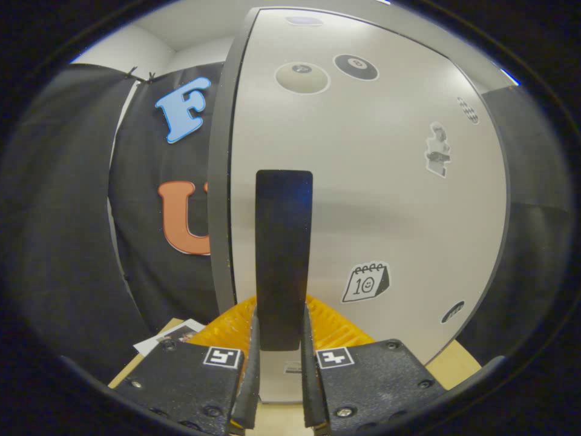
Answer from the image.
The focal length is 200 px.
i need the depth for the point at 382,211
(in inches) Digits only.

6.7

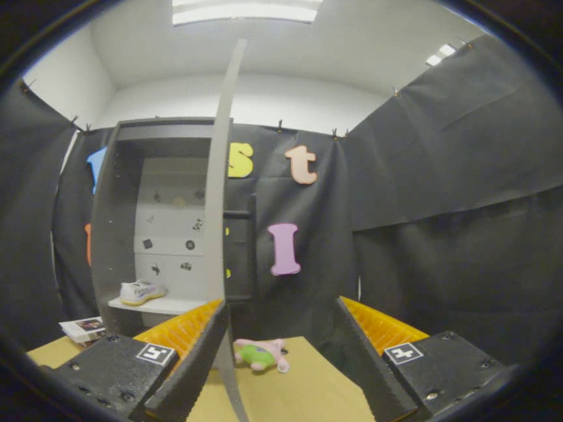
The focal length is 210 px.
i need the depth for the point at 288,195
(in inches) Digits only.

46.7

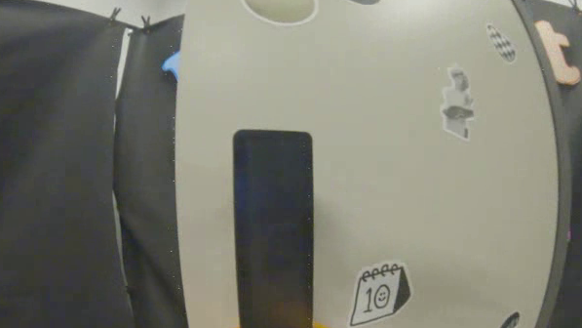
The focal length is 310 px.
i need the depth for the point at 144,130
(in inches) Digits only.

40.0

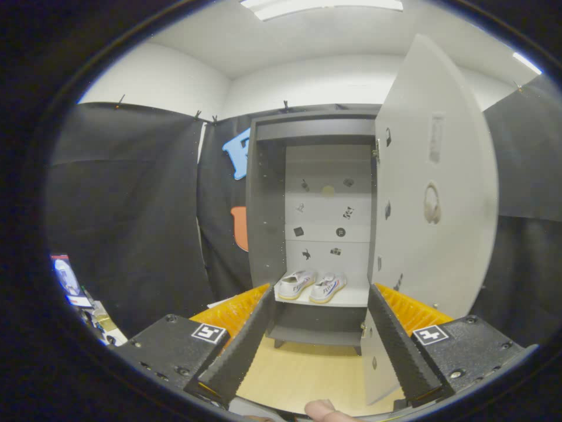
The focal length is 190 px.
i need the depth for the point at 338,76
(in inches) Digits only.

41.8

